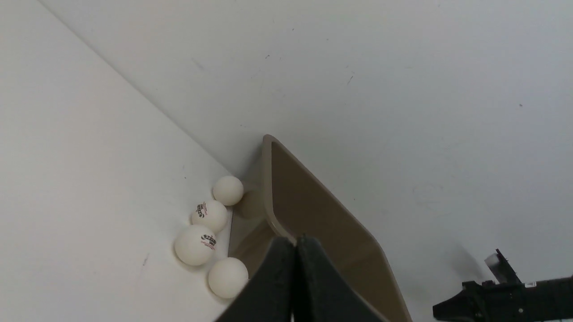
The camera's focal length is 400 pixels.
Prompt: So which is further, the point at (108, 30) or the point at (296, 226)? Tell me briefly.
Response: The point at (296, 226), by depth.

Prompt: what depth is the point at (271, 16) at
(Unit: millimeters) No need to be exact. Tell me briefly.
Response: Close to 524 millimetres.

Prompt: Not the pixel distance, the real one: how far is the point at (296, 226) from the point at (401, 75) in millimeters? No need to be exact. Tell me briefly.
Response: Close to 287 millimetres.

